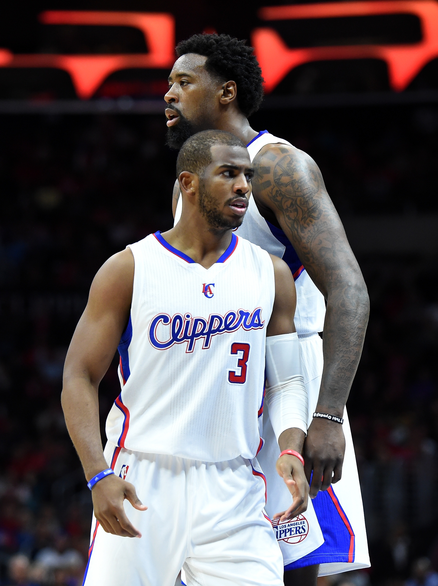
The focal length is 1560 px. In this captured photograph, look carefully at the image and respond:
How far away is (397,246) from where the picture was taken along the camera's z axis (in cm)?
2931

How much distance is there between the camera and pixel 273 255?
222 inches

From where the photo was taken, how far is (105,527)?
4.74 meters

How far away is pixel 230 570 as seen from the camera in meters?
4.89

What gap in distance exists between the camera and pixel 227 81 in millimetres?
6641

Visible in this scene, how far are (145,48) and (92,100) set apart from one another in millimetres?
2009

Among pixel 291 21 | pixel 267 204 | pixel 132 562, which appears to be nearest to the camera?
pixel 132 562

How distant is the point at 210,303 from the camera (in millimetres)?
5172

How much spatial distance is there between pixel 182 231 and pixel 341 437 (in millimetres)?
932

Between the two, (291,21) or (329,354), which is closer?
(329,354)

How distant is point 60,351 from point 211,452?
2111 centimetres

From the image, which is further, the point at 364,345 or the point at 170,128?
the point at 364,345

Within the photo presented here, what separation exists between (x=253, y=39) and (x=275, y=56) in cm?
45

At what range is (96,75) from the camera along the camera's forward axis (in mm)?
23906

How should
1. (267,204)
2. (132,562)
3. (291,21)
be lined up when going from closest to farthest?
(132,562) < (267,204) < (291,21)

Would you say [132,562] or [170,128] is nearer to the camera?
[132,562]

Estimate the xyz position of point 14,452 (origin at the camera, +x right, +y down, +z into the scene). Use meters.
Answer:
(-3.00, 2.34, 22.95)

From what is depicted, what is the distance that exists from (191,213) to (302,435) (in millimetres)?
879

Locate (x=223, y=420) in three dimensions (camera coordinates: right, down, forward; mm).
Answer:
(13, 420, 5133)

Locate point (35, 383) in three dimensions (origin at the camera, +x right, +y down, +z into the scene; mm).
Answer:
(-2966, 1470, 25266)

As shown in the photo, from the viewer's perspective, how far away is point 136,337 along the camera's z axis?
16.9 ft

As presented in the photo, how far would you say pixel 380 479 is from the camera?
2023cm

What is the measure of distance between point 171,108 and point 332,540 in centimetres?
189
